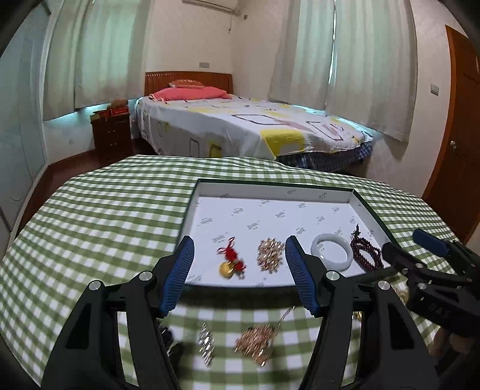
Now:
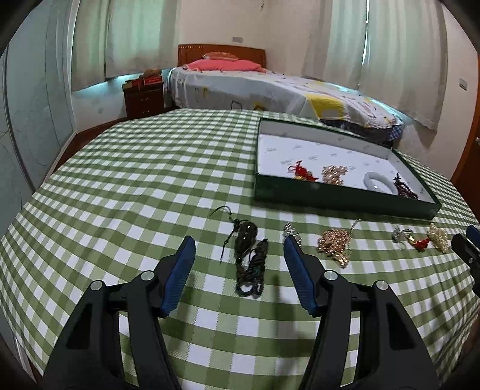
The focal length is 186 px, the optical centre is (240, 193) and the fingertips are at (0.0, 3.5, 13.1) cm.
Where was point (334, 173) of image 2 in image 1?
[269, 253]
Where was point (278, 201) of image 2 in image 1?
[200, 295]
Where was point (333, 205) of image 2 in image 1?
[262, 294]
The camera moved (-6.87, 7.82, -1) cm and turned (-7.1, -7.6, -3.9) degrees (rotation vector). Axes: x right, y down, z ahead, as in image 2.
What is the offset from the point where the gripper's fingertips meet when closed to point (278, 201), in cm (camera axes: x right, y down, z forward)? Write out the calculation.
Same point in image 1: (200, 295)
Lens distortion: too large to triangulate
Depth ≈ 20.0 cm
Right of the camera = (x - centre x) * depth / focal length = (278 - 240) * 20.0 / 186 = 4.1 cm
Down from the camera = (y - centre y) * depth / focal length = (201 - 193) * 20.0 / 186 = 0.9 cm
From the fingertips = (right, down, depth) - fingertips = (4.1, 0.9, 20.0) - (0.0, 3.5, 13.1) = (4.1, -2.6, 6.9) cm
Is that point where the fingertips would close? no
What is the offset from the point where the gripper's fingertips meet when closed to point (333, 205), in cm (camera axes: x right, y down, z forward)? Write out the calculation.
Same point in image 1: (262, 294)
Lens distortion: too large to triangulate
Depth ≈ 19.5 cm
Right of the camera ≈ 10.7 cm
Down from the camera ≈ 1.4 cm
From the fingertips = (right, down, depth) - fingertips = (10.7, 1.4, 19.5) - (0.0, 3.5, 13.1) = (10.7, -2.1, 6.4) cm
Is that point where the fingertips would close? no
